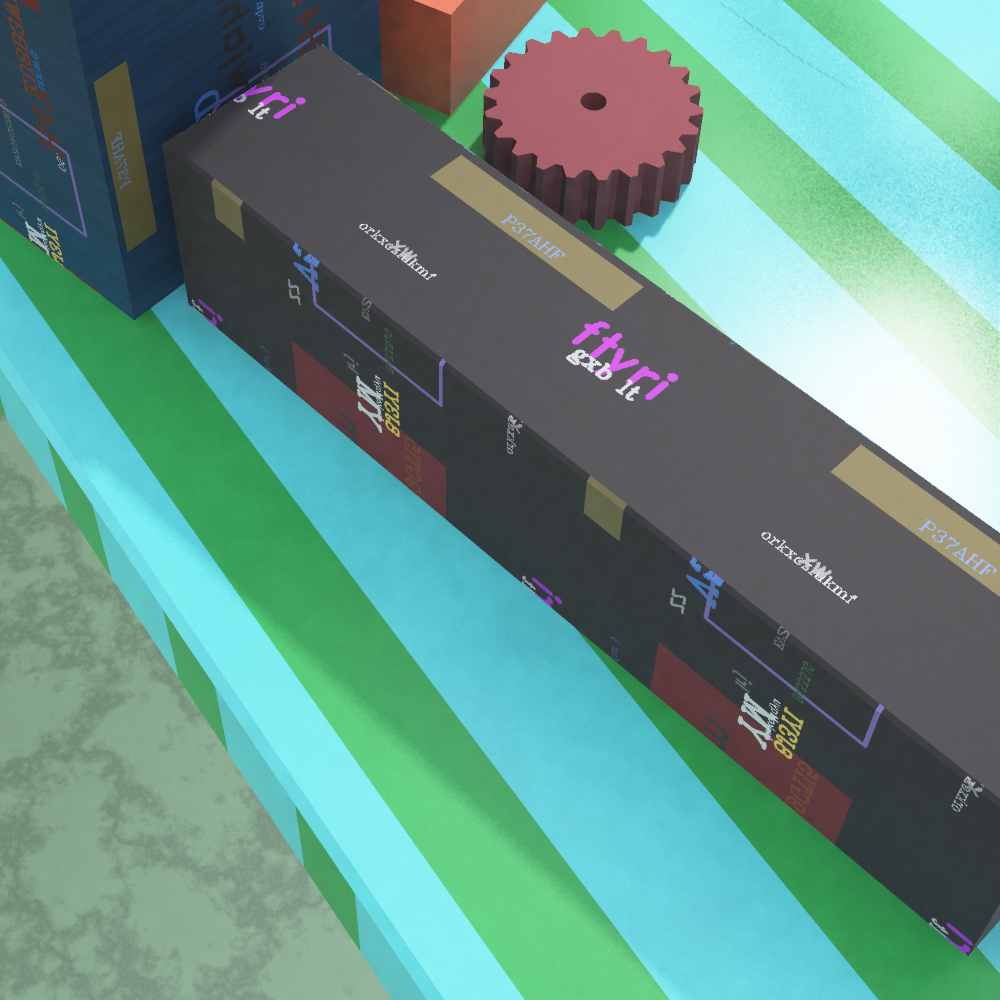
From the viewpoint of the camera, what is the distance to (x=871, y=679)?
28.7cm

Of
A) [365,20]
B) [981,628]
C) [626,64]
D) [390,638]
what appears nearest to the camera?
[981,628]

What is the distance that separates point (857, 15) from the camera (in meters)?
0.447

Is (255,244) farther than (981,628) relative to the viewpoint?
Yes

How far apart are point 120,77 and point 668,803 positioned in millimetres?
163

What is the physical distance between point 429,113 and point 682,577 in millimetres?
163

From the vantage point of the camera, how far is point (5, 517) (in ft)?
4.758

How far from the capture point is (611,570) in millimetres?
321

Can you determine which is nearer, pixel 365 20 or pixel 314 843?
pixel 314 843

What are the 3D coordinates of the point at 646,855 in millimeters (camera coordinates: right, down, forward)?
(25, 61, 320)

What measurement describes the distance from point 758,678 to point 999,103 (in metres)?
0.188

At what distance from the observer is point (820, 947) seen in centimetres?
31.1

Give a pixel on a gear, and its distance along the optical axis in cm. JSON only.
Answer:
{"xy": [593, 126], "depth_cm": 40.1}

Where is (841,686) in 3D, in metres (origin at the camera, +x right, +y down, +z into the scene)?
(0.053, 0.029, 0.288)

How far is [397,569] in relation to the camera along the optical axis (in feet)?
1.156

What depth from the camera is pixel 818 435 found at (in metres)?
0.314

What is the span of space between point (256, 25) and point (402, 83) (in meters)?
0.067

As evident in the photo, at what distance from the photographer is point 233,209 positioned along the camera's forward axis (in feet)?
1.133
